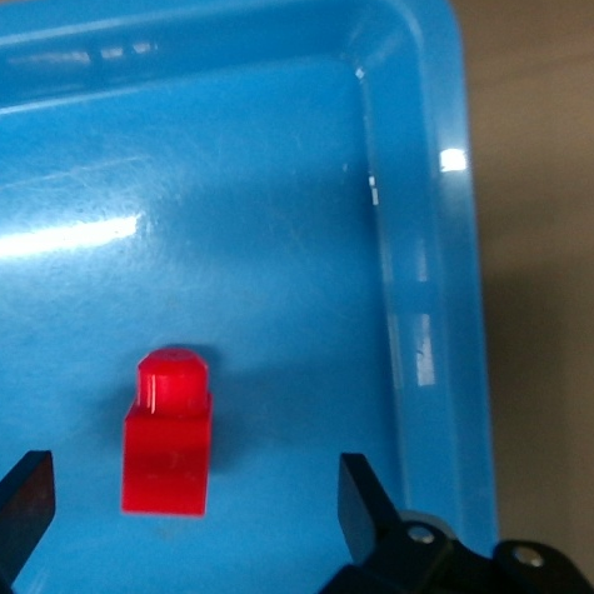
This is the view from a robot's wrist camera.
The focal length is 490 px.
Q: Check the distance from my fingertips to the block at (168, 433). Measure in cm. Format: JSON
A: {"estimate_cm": 2.0}
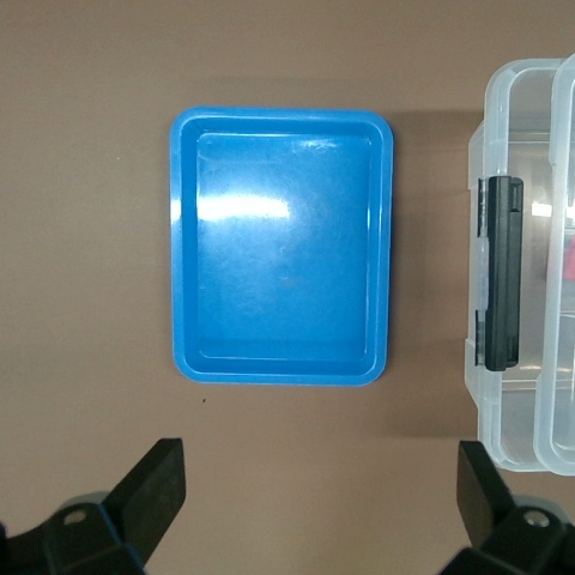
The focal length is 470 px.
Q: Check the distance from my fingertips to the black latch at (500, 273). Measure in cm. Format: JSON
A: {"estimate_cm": 29.8}
